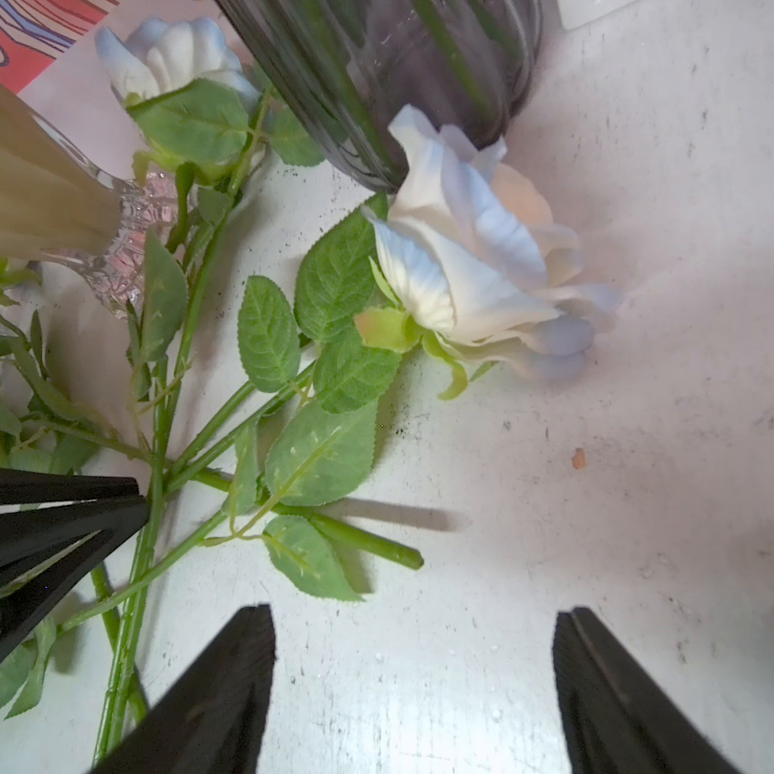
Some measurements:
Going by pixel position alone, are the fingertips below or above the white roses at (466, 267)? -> below
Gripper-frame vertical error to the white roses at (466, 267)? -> up 62 millimetres
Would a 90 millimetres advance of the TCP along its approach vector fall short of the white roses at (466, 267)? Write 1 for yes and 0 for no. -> 0
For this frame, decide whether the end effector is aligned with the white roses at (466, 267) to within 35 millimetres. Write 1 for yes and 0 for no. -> 0
